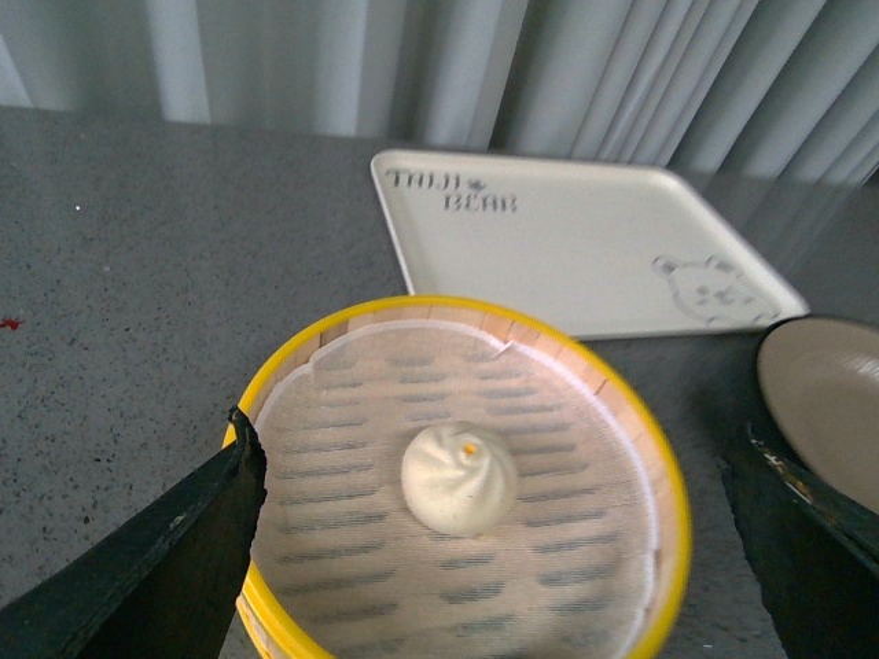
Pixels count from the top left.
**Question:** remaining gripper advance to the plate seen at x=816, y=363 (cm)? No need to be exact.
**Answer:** Roughly 27 cm

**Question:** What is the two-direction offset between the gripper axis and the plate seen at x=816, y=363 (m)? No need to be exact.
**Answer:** 0.28 m to the right, 0.16 m down

